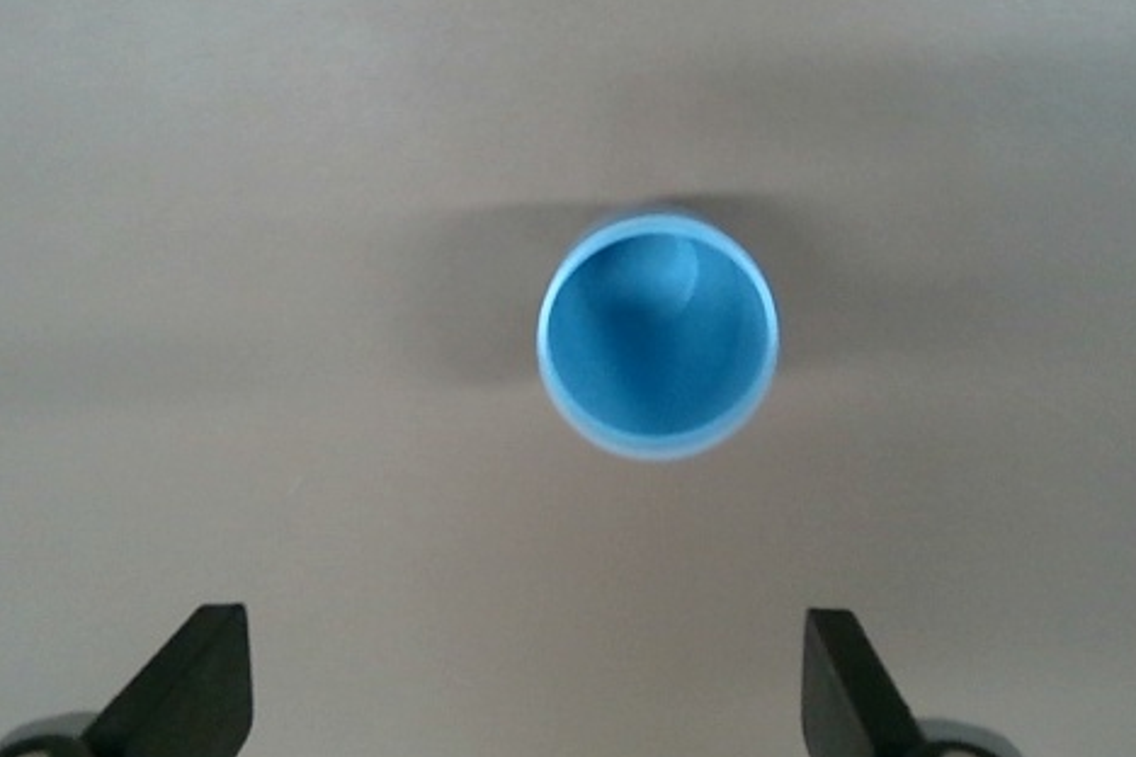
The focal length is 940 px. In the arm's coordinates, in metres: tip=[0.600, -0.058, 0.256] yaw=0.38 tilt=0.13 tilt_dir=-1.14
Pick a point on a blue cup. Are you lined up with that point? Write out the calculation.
Blue cup: pixel (656, 336)
Where the gripper would land: (557, 325)
Error right in the image ≈ 0.041 m
Error up in the image ≈ -0.001 m
Image right, in the arm's axes = (cos(yaw), sin(yaw)) = (cos(0.38), sin(0.38)) = (0.929, 0.371)
Image up, in the arm's axes = (-sin(yaw), cos(yaw)) = (-0.371, 0.929)
Move = error right × image right + error up × image up = 0.041 × (0.929, 0.371) + (-0.001) × (-0.371, 0.929) = (0.038, 0.014) m
Target = tip + move = (0.600, -0.058) + (0.038, 0.014) = (0.638, -0.044) m
Distance to move = √(0.038² + 0.014²) = 0.040 m
Lined up (within 0.02 m)? 0.040 ≥ 0.02, so no
